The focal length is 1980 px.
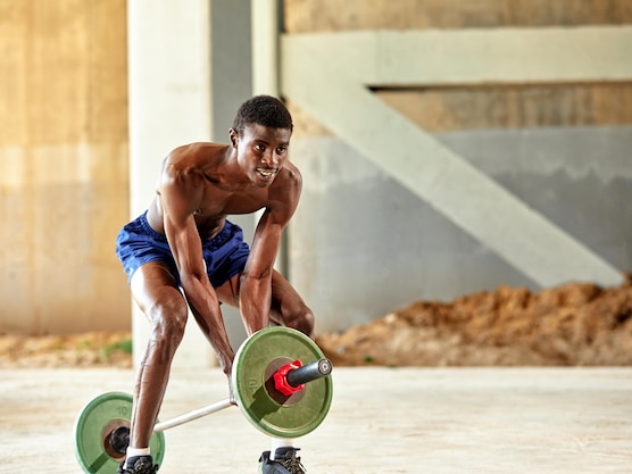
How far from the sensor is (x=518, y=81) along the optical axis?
78.4ft

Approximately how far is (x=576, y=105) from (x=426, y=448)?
14.1m

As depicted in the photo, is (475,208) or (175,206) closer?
(175,206)

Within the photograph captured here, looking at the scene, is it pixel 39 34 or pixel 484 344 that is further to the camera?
pixel 39 34

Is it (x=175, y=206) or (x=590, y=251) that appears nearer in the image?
(x=175, y=206)

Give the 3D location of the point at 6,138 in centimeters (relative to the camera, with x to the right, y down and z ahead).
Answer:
(-439, -140, 2811)

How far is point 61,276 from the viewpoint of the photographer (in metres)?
27.6

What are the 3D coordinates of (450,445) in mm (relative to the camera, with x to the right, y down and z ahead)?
(737, 1138, 10857)

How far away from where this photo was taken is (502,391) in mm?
16418

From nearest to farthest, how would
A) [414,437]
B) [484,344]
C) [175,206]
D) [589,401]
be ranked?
1. [175,206]
2. [414,437]
3. [589,401]
4. [484,344]

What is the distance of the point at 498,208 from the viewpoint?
23783 millimetres

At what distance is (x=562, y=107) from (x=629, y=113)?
81cm

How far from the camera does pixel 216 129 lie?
69.9 ft

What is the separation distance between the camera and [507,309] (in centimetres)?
2355

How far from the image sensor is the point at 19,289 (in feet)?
91.4

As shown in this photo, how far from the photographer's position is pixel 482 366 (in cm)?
2172

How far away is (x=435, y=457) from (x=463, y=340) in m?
12.8

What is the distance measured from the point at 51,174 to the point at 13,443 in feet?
54.5

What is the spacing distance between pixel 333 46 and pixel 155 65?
10.9 feet

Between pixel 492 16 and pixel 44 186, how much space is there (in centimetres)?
720

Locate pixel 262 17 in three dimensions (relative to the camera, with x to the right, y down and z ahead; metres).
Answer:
(-0.63, -2.58, 23.32)

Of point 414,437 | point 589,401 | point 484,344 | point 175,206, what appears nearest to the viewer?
point 175,206

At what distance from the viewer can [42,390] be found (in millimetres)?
17904
